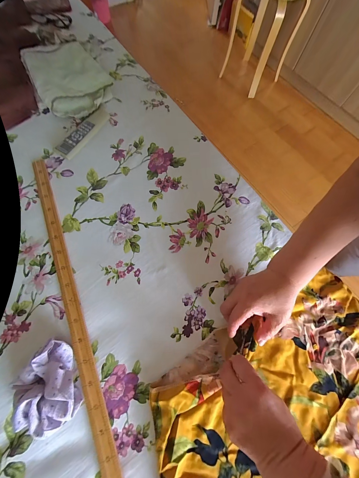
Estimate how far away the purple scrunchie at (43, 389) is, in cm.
29.1
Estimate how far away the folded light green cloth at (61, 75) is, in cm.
49.1
